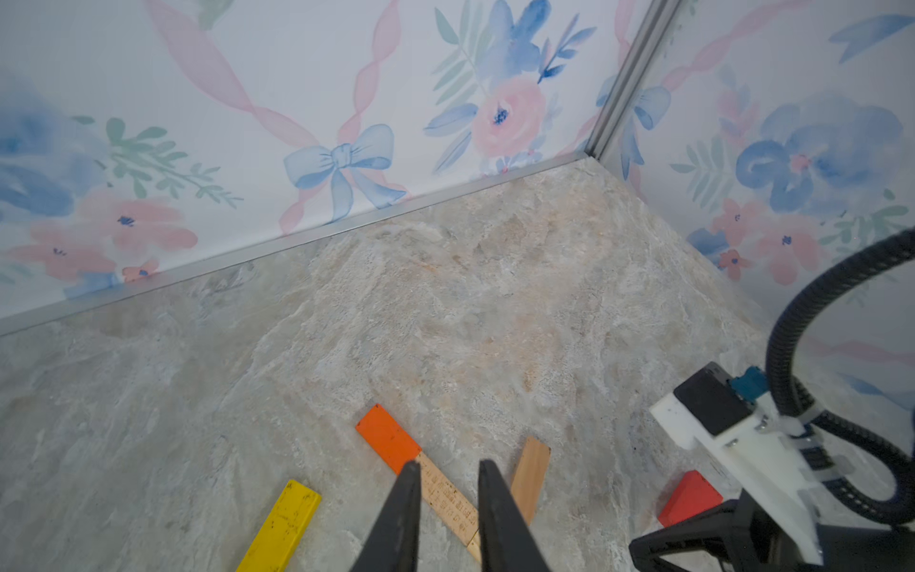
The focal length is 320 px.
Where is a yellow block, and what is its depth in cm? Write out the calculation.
Position in the image: (287, 521)
Edge pixels: (263, 524), (297, 544)
Size in the image = √((297 − 263)² + (544 − 524)²) = 39 px
Real size ≈ 3.1 cm
Depth = focal length × real size ÷ size in the image = 320 × 3.1 ÷ 39 = 25.4 cm
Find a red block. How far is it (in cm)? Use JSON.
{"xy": [694, 497], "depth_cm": 30.1}
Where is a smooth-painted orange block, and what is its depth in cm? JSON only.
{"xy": [379, 430], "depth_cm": 30.1}
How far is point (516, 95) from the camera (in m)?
0.486
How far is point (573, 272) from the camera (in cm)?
45.6
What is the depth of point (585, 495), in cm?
30.6
